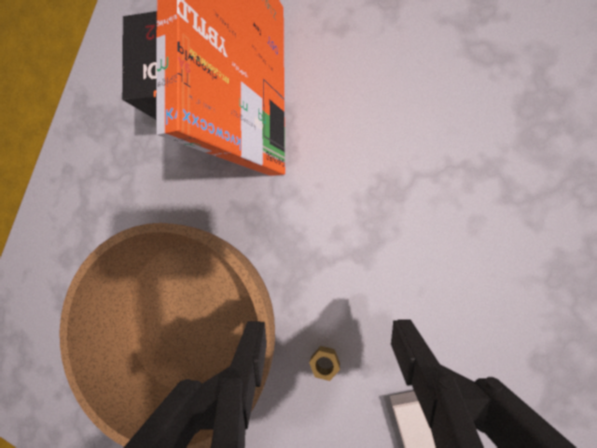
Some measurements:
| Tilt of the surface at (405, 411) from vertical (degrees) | 89 |
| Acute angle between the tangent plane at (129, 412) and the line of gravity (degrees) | 9 |
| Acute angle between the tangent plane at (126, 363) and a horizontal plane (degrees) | 71 |
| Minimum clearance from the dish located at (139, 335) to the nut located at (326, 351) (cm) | 2.4 |
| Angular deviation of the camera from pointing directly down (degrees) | 10 |
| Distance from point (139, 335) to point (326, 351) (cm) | 12.4 |
